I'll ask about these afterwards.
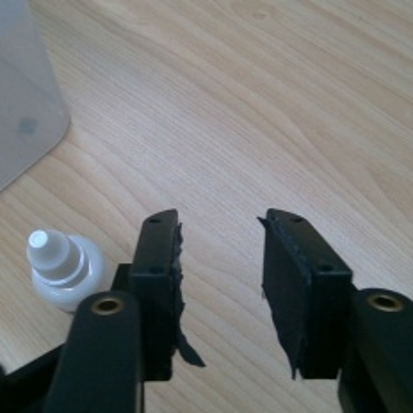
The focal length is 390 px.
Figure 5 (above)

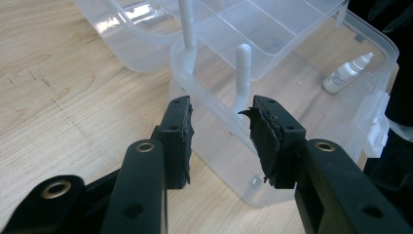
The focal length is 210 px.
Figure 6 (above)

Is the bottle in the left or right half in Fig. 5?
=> Left.
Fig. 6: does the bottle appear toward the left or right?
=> Right.
